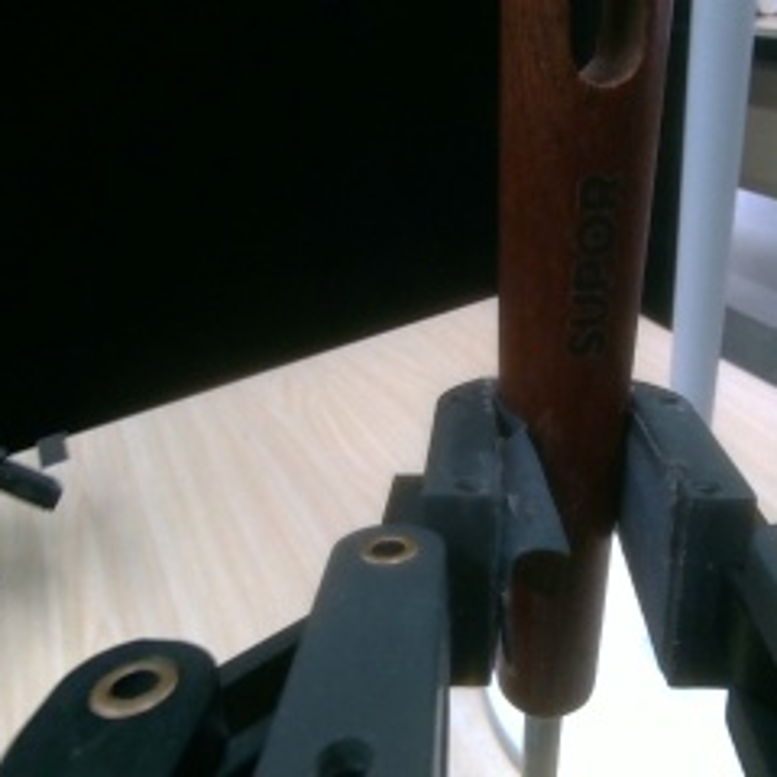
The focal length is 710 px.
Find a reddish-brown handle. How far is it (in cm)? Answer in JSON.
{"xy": [581, 118], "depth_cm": 7.5}
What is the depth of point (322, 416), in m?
0.606
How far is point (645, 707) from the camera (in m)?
0.349
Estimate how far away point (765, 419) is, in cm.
56.6
